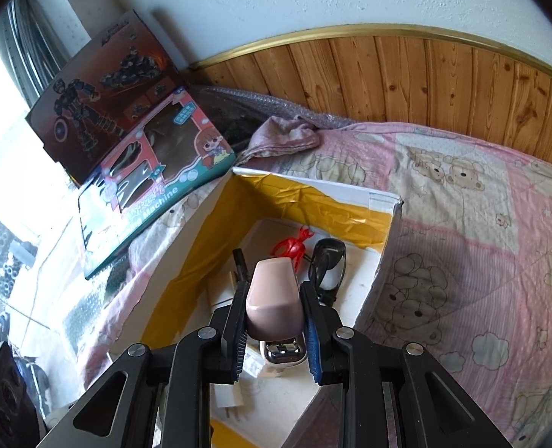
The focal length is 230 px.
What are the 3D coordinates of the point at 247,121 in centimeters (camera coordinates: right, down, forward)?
(-7.2, -26.5, 56.3)

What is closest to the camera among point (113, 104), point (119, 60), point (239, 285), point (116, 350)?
point (239, 285)

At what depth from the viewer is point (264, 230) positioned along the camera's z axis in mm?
375

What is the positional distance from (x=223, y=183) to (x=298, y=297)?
0.796 feet

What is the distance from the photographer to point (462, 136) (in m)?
0.333

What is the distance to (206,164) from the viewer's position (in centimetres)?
44.2

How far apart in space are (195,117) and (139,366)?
1.738 feet

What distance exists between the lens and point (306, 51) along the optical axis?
0.380m

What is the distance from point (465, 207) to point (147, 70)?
76.7 centimetres

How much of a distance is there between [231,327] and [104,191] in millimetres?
612

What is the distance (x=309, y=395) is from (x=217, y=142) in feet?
1.521

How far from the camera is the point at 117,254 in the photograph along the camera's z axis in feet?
1.427

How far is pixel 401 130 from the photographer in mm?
402

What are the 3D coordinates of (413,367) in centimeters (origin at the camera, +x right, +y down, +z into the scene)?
(4.4, 4.6, 5.5)

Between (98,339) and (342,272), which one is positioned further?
(98,339)

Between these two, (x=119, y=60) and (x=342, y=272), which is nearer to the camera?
(x=342, y=272)

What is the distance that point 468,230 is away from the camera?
259 millimetres

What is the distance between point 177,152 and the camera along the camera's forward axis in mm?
467

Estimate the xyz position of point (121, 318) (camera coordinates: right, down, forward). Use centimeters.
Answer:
(-29.8, 18.2, 35.2)

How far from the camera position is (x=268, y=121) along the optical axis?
1.638 ft

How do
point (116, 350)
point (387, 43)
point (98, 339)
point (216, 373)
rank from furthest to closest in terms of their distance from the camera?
point (98, 339)
point (387, 43)
point (116, 350)
point (216, 373)

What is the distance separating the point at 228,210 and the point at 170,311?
0.164 m

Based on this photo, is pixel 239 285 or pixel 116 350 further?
pixel 116 350
